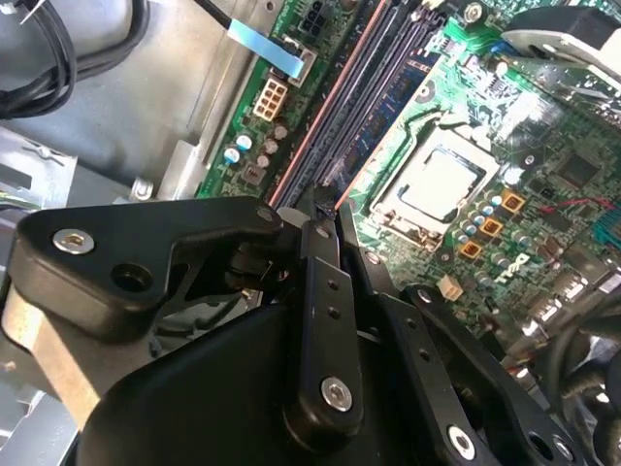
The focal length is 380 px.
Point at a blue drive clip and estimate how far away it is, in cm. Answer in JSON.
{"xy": [240, 33], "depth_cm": 16.9}
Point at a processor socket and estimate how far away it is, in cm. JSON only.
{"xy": [447, 170], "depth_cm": 21.3}
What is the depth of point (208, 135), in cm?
21.5
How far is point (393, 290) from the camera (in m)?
0.116
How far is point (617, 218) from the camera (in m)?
0.228
